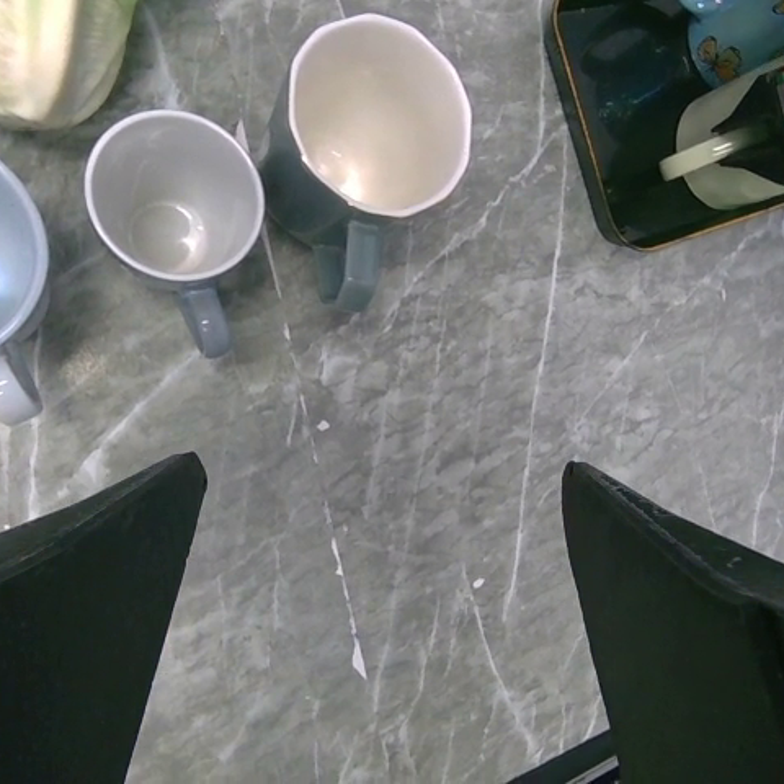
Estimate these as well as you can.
Q1. How far past the fingertips, in the pointing direction, is the handle at pixel [5, 383]? Give it in cm.
A1. The handle at pixel [5, 383] is 7.0 cm ahead.

Q2. Find the left/right offset of the handle at pixel [5, 383] relative to the tips of the gripper. Give it in cm.
A2. 14.2 cm left, roughly.

Q3. Looking at the image, how far left or right of the fingertips is the small grey mug at pixel [172, 187]? Give it in cm.
A3. Maybe 11.0 cm left.

